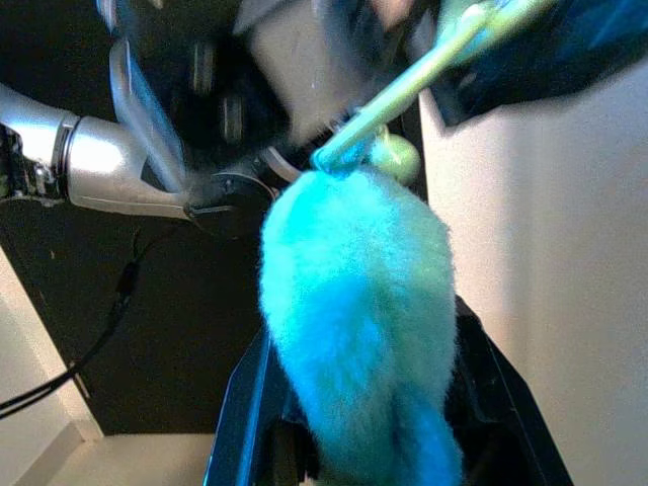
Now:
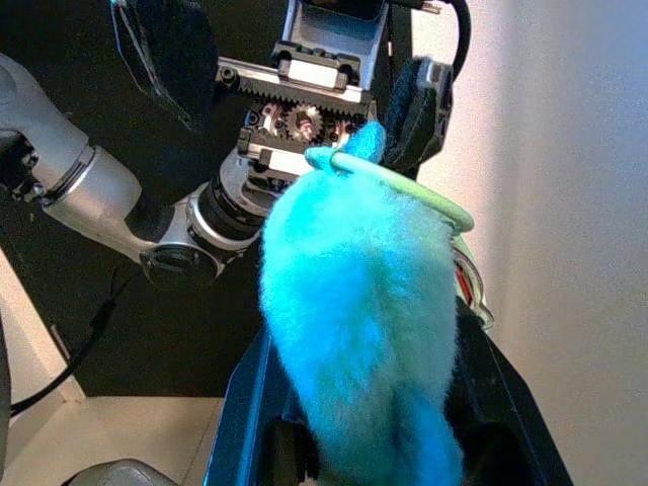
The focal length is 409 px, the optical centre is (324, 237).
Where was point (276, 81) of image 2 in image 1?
moved
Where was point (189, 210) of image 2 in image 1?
moved
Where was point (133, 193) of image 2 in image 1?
moved
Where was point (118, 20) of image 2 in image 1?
moved
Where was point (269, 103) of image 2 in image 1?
moved
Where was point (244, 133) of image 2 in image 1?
moved
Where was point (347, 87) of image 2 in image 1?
moved
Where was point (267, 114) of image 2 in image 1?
moved
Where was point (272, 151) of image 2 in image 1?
moved
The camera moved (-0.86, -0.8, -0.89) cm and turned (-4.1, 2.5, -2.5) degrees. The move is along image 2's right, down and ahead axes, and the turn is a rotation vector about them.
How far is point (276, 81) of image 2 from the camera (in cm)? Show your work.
Same point in image 1: it moved, so can't triangulate
Estimated depth ~ 14.3 cm
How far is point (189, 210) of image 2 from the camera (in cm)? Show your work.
Same point in image 1: it moved, so can't triangulate
Estimated depth ~ 31.2 cm
